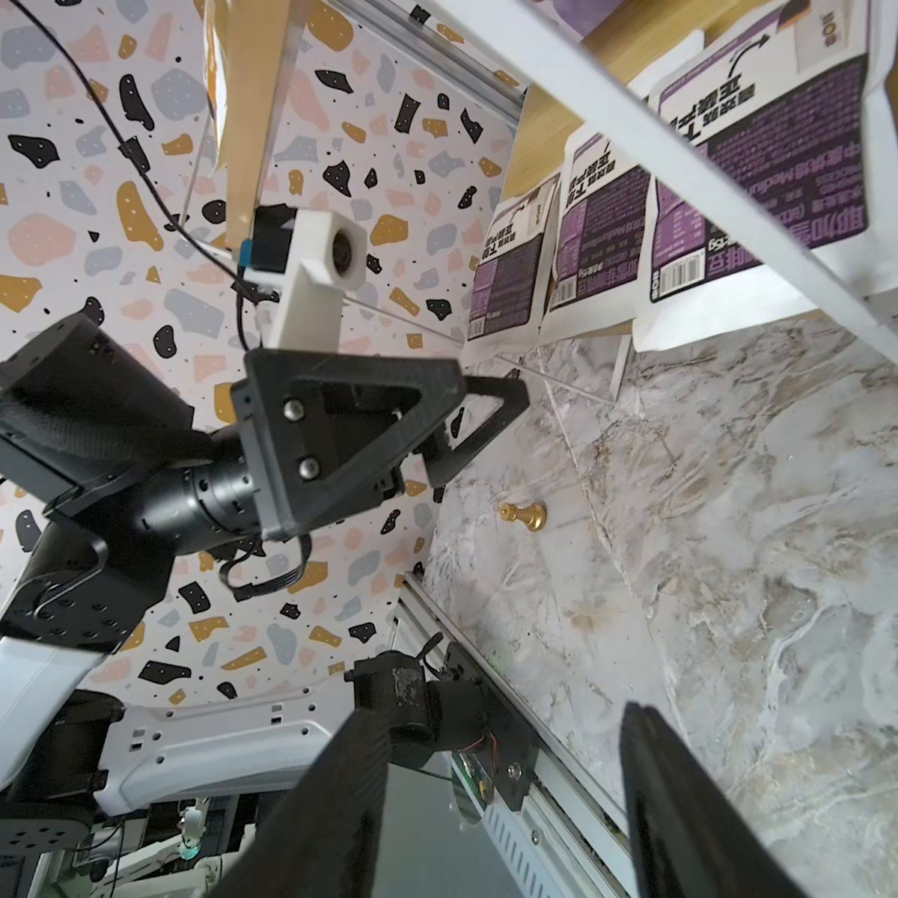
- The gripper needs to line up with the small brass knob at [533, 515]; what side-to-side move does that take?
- Should be 1.0 inches right.
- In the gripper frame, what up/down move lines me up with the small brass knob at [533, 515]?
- The gripper should go 8.4 inches down.
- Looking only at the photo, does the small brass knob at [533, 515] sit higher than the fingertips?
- Yes.
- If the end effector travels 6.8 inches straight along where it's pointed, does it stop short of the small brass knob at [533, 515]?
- yes
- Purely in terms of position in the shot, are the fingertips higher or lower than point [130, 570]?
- The fingertips are lower in the shot.
